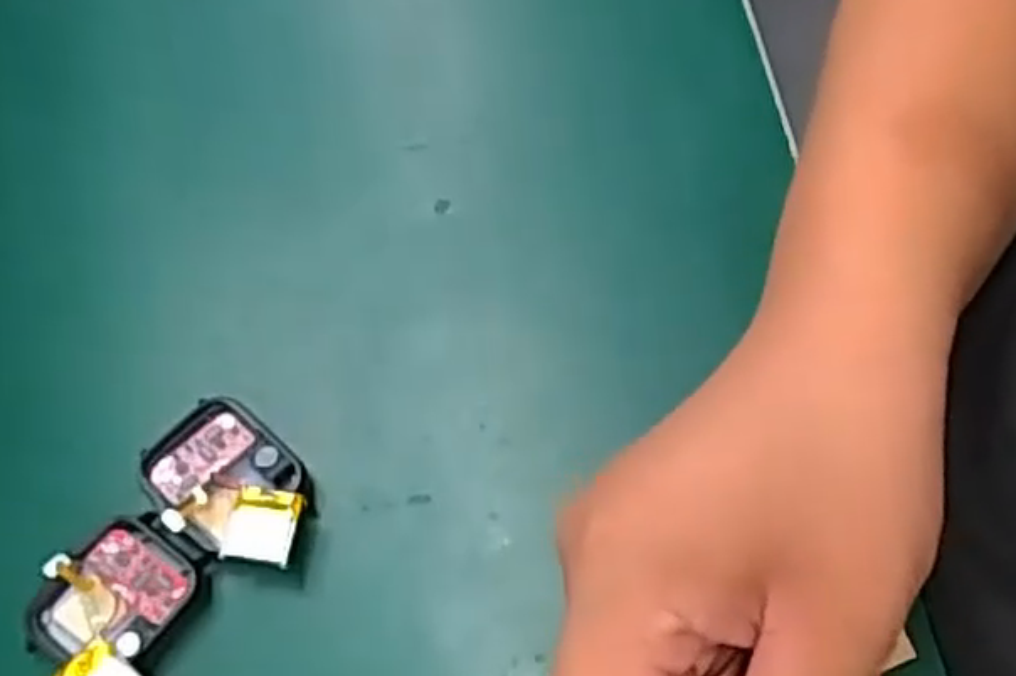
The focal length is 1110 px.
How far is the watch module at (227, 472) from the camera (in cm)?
32.6
